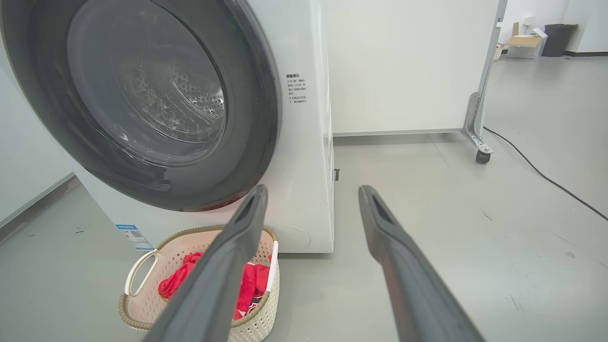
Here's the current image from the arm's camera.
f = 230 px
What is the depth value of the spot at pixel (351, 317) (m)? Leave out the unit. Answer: 0.448
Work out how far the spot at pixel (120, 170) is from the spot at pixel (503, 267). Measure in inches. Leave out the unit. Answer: 32.2
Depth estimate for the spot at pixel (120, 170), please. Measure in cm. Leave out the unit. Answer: 43.7
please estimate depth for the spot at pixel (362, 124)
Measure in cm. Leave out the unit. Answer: 95.6
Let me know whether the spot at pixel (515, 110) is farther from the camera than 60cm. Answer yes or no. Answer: yes
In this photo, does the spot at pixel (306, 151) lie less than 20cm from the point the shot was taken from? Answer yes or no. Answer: no
